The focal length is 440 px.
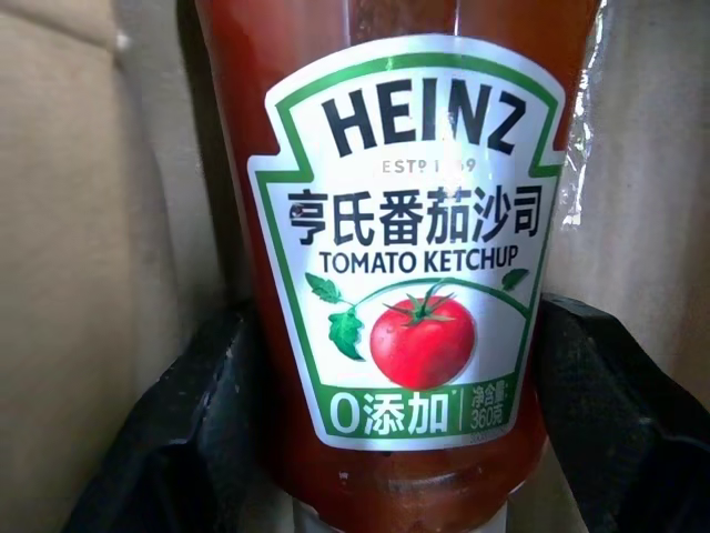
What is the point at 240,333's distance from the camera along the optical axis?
0.08 m

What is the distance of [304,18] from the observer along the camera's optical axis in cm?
5.9

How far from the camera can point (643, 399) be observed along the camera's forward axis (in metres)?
0.06

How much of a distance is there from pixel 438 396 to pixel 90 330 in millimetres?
55

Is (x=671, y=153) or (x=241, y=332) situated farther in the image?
(x=671, y=153)

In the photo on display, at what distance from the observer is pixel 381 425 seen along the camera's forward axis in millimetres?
75

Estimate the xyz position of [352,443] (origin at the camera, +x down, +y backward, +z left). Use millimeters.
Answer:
(31, -77, 0)

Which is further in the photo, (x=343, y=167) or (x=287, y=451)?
(x=287, y=451)

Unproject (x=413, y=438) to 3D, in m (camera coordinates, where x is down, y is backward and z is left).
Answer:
(0.030, -0.076, -0.011)

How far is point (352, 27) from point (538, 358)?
0.07 metres

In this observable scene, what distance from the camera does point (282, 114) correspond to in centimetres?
6.3

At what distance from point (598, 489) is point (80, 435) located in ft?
0.25

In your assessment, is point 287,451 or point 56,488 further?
point 287,451

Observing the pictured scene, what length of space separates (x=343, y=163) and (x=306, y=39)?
1.7 centimetres

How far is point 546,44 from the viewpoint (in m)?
0.06

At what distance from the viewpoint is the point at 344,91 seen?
61mm

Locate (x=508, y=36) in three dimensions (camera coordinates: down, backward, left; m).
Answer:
(-0.032, -0.060, -0.022)

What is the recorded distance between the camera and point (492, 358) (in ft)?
0.25

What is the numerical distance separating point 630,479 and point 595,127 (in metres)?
0.07

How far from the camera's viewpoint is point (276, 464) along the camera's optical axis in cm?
8.7

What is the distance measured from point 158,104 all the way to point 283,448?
67mm
